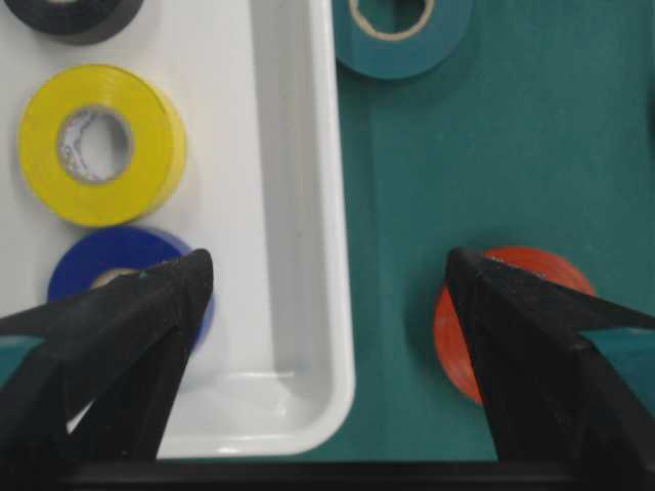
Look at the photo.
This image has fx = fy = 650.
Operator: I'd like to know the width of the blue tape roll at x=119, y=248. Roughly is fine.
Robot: 2 centimeters
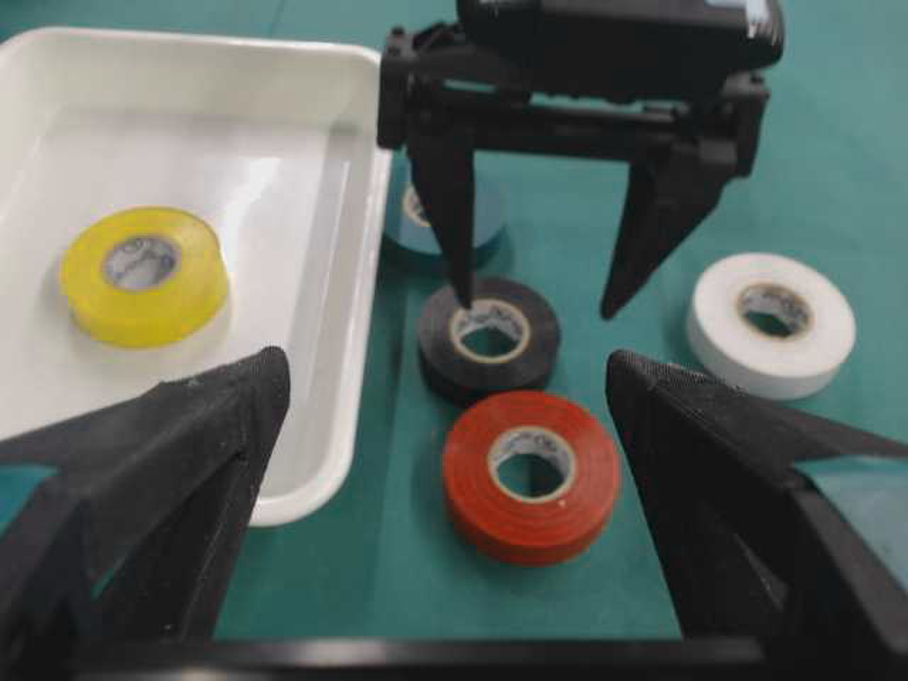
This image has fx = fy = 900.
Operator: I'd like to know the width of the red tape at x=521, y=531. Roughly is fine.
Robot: 7 centimeters
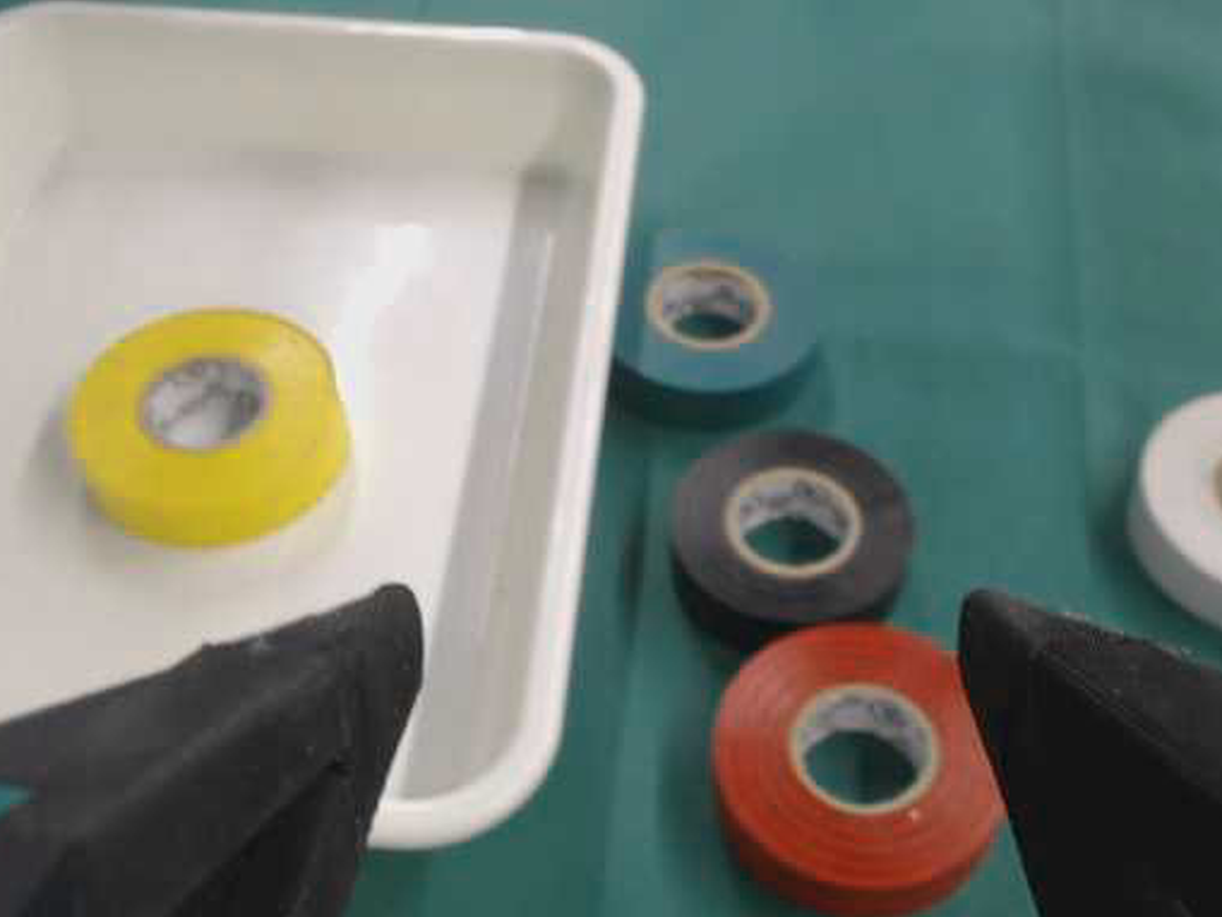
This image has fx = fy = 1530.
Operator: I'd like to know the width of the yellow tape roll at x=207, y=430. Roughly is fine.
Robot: 7 centimeters
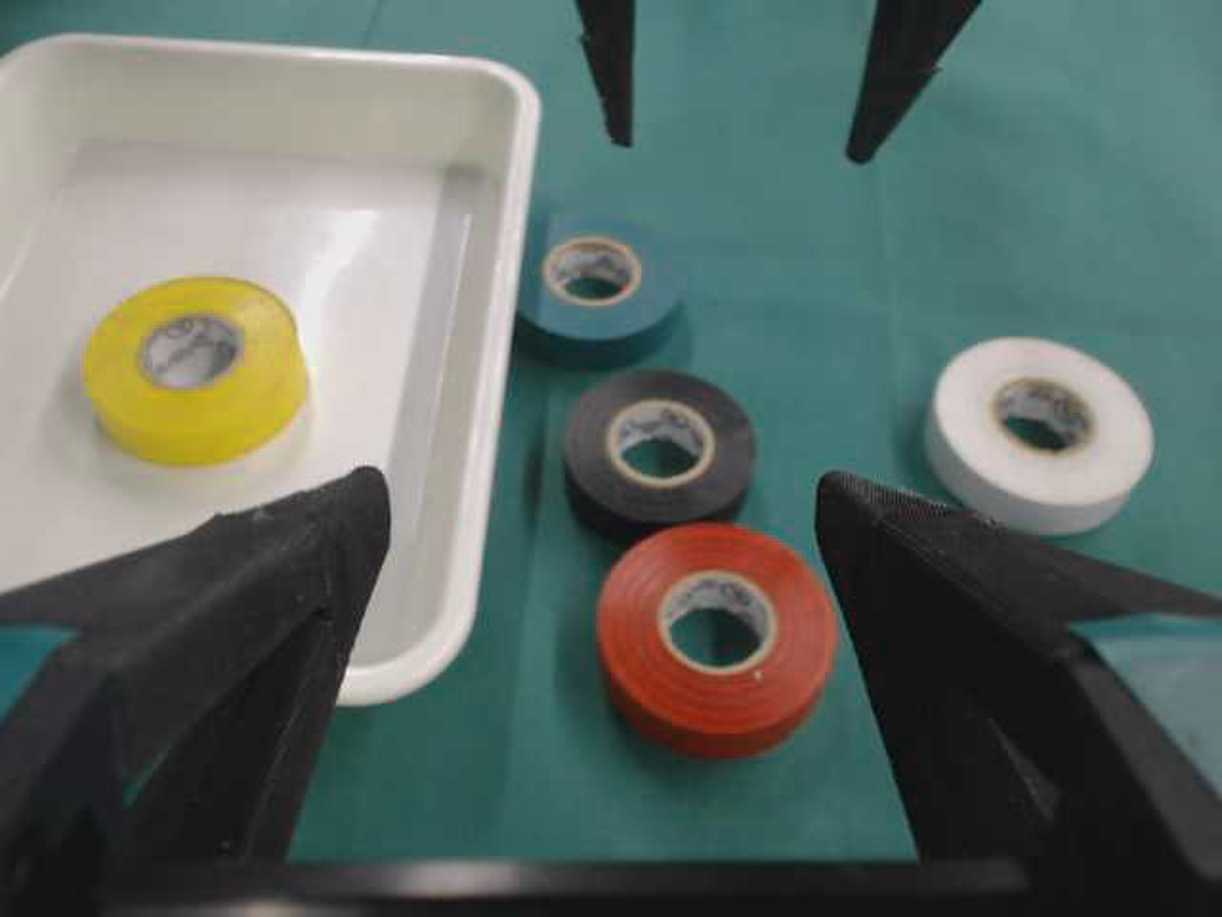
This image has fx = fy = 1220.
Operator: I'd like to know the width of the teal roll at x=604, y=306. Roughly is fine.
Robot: 5 centimeters
